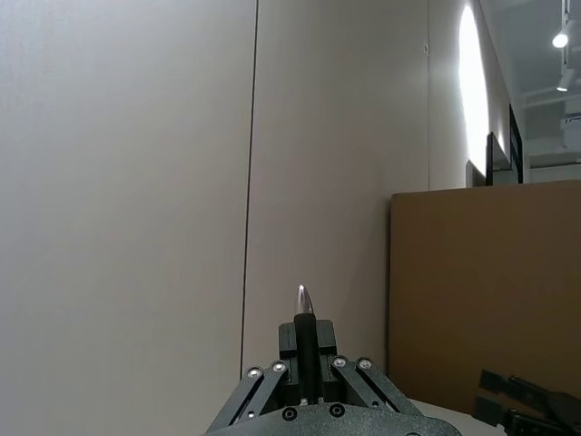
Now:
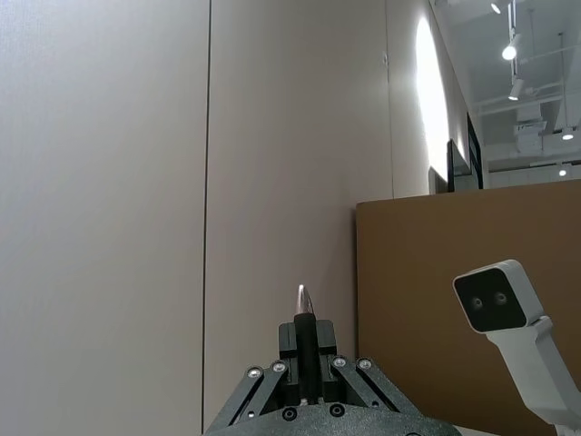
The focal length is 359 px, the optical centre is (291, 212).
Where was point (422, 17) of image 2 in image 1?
[466, 5]
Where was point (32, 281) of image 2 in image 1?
[98, 253]
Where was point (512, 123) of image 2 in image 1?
[559, 115]
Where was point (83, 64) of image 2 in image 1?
[143, 55]
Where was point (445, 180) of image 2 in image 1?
[483, 174]
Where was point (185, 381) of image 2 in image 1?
[226, 355]
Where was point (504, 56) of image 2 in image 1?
[554, 44]
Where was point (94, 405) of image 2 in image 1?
[148, 368]
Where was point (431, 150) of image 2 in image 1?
[471, 142]
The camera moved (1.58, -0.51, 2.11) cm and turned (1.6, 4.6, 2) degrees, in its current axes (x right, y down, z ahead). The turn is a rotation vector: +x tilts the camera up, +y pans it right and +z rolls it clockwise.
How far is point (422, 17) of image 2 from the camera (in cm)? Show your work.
In image 1: (466, 5)
Lens distortion: small
Without the rotation = (466, 5) rotated by (-1.6, -4.6, -2) degrees = (423, 20)
Shift in y = 20 - 17 = 3 px, too small to triangulate
Depth by eye ≈ 201.7 cm
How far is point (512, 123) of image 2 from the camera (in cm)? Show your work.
In image 1: (559, 115)
Lens distortion: small
Without the rotation = (559, 115) rotated by (-1.6, -4.6, -2) degrees = (512, 122)
Shift in y = 122 - 123 = -1 px, too small to triangulate
Depth by eye ≈ 382.4 cm
